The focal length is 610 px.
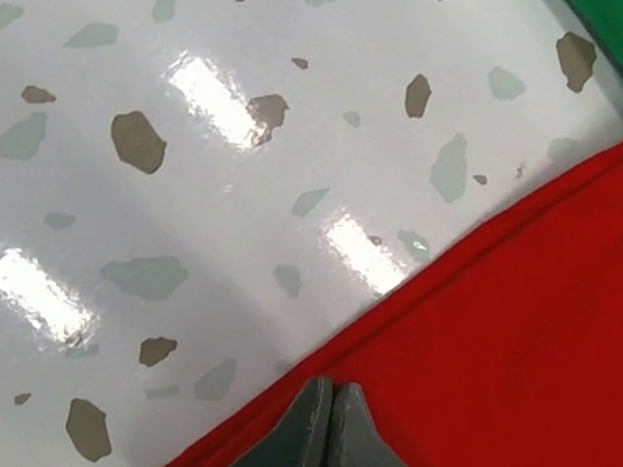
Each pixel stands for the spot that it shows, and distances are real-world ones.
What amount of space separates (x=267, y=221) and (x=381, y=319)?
5.0cm

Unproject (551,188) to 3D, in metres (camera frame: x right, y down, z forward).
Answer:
(0.083, -0.016, 0.204)

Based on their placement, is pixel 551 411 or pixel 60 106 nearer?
pixel 60 106

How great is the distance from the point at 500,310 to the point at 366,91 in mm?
87

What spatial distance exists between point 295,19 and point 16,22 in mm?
81

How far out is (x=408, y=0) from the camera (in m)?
0.201

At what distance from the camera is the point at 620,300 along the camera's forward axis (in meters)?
0.211

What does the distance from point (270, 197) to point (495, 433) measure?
0.115 meters

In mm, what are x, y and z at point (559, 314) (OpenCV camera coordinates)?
(89, 29, 209)

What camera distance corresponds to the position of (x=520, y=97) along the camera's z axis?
20.7 cm

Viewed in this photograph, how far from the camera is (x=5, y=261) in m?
0.190

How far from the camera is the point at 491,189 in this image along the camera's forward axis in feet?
0.678

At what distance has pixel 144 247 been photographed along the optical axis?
0.195 m

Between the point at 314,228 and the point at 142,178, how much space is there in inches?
2.16

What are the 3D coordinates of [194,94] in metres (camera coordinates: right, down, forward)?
(-0.035, -0.042, 0.195)

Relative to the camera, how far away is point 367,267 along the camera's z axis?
203mm

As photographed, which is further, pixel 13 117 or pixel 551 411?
pixel 551 411

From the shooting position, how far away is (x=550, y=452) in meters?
0.213

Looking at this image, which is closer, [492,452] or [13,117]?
[13,117]

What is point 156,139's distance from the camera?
0.636 ft
